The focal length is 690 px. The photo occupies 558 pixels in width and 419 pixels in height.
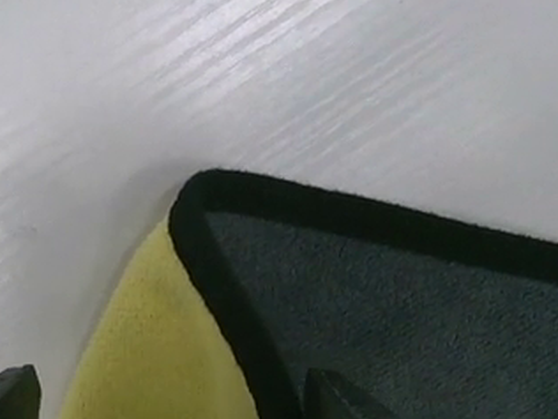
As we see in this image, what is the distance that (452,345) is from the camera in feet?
0.591

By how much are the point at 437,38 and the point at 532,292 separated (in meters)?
0.068

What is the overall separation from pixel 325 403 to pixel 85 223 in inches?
2.88

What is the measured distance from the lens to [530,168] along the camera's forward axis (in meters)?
0.181

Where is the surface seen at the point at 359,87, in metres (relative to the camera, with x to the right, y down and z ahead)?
(0.018, -0.028, 0.170)

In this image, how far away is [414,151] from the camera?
0.571ft

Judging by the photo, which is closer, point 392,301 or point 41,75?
point 41,75

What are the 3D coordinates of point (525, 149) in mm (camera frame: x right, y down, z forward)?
(60, -14, 180)

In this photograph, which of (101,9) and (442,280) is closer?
(101,9)

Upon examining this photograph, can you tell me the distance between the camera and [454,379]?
18.1 centimetres

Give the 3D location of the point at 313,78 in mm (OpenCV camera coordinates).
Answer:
(7, -30, 167)

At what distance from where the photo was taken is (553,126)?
0.181 metres

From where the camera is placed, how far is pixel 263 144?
167mm

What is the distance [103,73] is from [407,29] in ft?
0.232

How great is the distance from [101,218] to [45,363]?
39mm

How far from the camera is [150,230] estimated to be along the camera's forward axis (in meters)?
0.163

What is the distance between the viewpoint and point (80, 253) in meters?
0.160

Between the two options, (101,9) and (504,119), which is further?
(504,119)

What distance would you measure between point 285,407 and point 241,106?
2.88 inches

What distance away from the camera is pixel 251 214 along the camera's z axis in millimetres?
166
